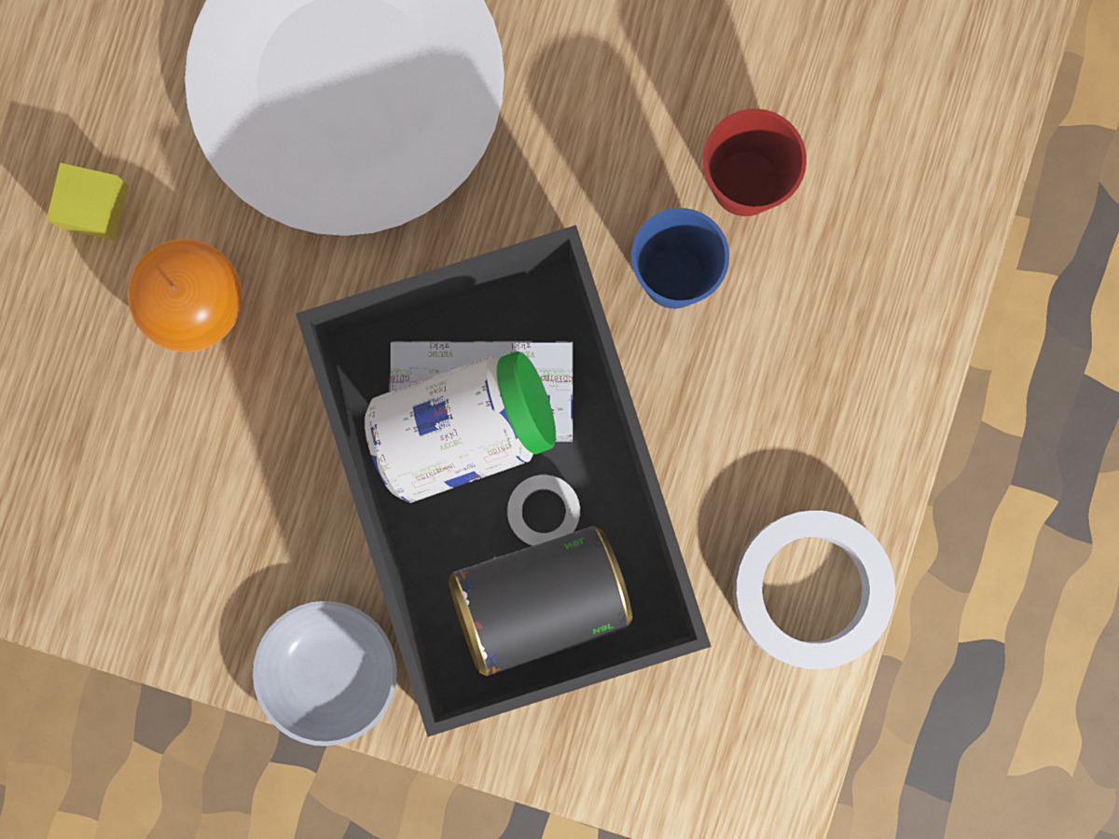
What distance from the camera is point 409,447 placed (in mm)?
1560

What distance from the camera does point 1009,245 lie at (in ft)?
7.713

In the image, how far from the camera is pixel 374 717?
1.677 metres

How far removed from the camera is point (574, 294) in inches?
67.64

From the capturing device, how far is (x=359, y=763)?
232.4cm

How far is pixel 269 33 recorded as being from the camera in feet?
5.682

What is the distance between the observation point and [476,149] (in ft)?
5.597

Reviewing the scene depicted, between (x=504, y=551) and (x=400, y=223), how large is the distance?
24.9cm

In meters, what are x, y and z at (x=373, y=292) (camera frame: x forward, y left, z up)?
(1.602, 0.126, 0.086)

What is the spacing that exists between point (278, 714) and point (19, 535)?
0.232m

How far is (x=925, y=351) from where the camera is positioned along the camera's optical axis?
1.716m

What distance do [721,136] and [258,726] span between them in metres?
0.933

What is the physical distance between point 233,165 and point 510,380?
30.5 cm

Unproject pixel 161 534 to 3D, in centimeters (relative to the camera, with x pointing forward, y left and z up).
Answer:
(171.3, 28.9, -8.4)
